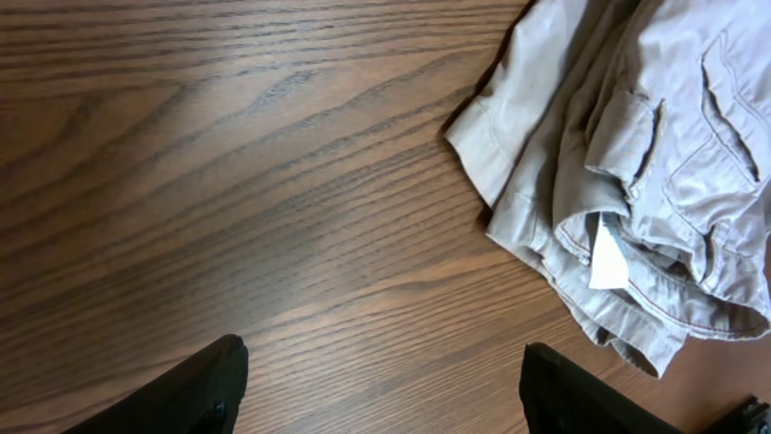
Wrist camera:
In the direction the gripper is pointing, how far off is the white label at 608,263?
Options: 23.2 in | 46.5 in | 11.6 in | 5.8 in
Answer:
5.8 in
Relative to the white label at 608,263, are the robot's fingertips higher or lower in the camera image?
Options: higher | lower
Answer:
lower
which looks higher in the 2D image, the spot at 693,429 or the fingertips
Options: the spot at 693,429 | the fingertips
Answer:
the fingertips
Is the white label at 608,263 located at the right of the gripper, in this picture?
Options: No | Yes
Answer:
Yes
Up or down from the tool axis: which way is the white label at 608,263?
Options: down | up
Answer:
down
